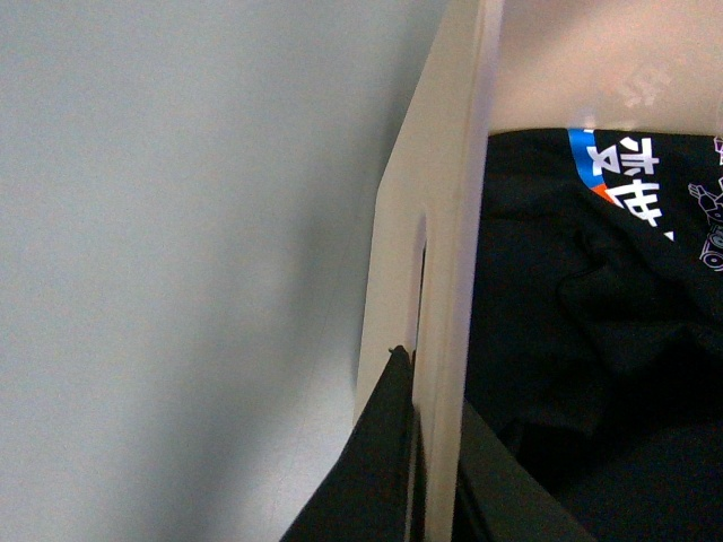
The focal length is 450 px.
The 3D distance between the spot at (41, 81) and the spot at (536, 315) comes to 35.3 centimeters.
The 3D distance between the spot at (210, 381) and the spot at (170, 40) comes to 23.9 centimeters.
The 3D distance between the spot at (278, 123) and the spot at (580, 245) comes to 21.4 centimeters.
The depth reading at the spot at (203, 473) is 30.1 centimeters.
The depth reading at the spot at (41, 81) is 30.3 centimeters.
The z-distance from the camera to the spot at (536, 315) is 24.9 centimeters.
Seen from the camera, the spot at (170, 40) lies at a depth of 31.3 centimeters.
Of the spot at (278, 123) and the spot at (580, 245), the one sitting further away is the spot at (278, 123).
